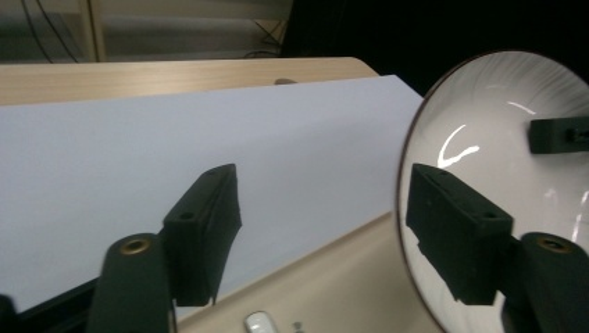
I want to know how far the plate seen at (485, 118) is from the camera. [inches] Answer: 8.1 inches
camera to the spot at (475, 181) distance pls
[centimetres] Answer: 20.5 centimetres
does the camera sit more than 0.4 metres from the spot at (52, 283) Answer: No
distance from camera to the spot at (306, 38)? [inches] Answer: 57.0 inches
